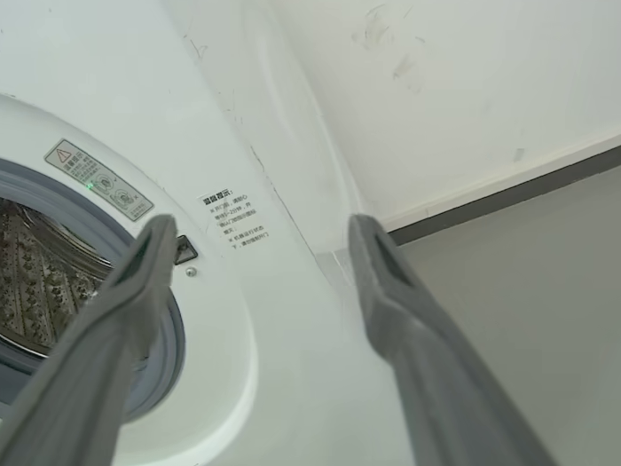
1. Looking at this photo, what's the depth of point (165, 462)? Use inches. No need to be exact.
20 inches.
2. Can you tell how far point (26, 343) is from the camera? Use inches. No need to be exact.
21 inches.
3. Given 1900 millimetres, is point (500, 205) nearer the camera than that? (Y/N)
Y.
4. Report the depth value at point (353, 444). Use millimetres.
449 millimetres.
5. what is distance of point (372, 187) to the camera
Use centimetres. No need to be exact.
98 centimetres.
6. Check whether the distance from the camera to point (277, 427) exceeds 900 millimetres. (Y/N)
N.
